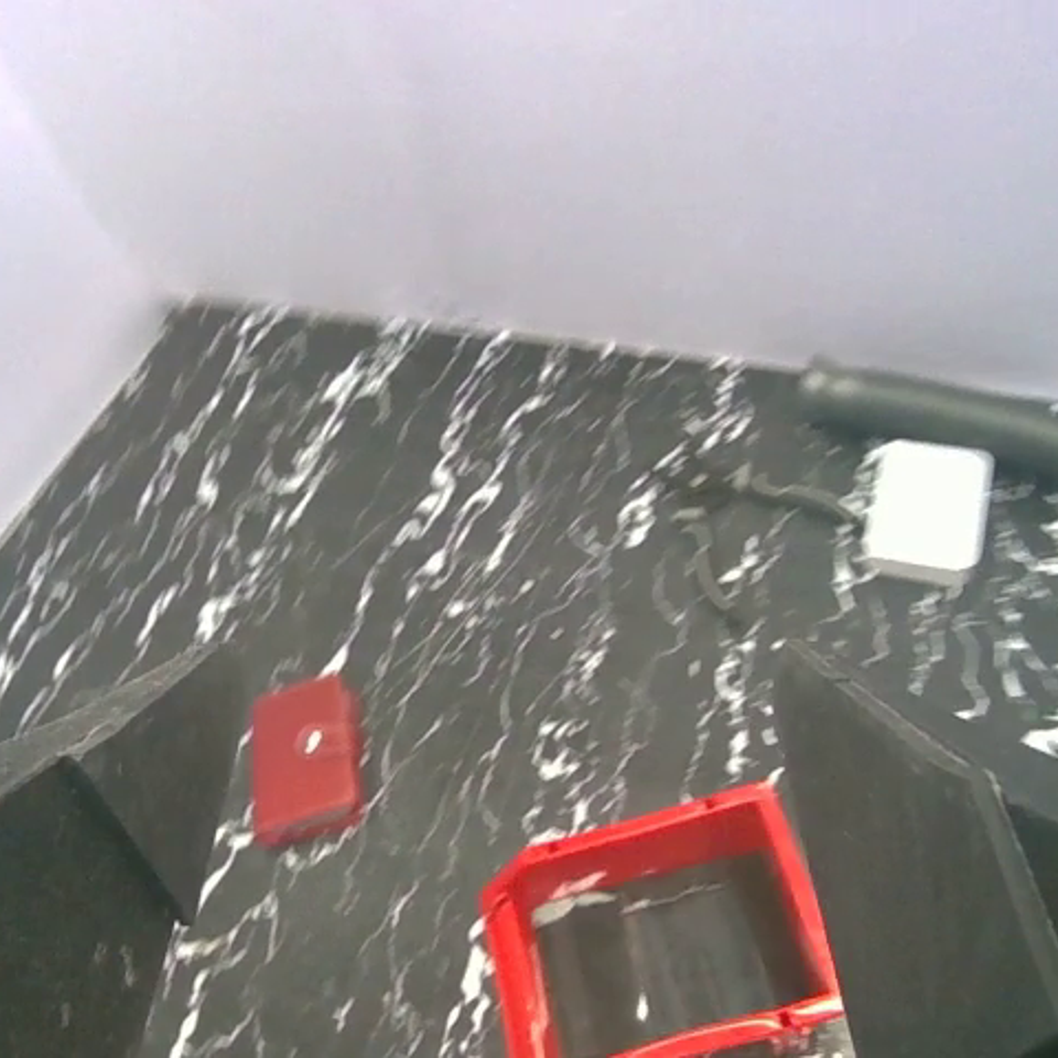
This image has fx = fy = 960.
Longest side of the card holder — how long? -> Around 11.3 cm long.
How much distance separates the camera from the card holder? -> Depth: 66.8 cm.
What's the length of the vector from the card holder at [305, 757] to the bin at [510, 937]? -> Around 20.9 cm.
